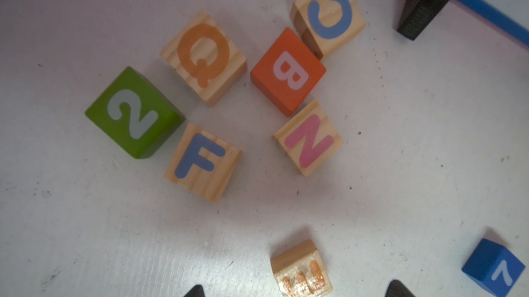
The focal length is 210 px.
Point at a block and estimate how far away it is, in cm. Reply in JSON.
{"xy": [132, 111], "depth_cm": 10.1}
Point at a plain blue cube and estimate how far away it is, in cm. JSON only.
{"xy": [493, 267], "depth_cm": 15.3}
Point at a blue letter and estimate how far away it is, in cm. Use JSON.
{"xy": [192, 158], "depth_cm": 10.9}
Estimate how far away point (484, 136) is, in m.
0.156
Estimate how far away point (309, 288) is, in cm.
13.0
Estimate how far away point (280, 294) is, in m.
0.142
